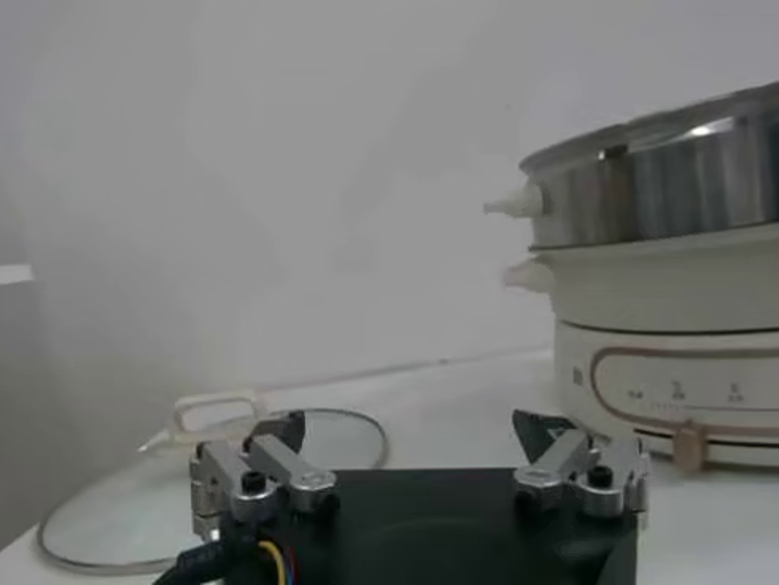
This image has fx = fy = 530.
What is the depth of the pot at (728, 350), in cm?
30.6
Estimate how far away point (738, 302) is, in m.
0.29
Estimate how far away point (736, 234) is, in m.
0.28
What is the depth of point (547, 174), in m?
0.38
